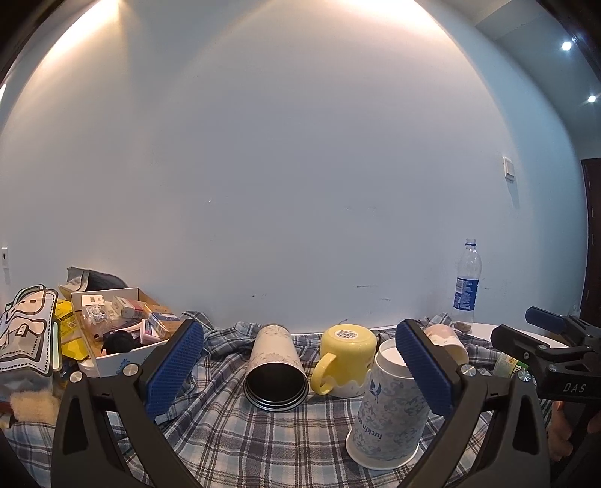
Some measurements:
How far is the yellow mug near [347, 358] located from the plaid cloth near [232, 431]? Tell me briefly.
About 17.9 cm, straight-line.

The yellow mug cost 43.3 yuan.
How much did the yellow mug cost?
43.3 yuan

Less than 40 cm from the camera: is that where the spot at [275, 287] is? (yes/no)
no

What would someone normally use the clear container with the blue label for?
It is a plastic bottle, normally used for holding drinks such as water.

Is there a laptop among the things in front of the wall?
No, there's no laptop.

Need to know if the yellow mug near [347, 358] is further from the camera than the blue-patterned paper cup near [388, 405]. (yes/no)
yes

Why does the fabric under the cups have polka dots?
It doesn't; it's plaid.

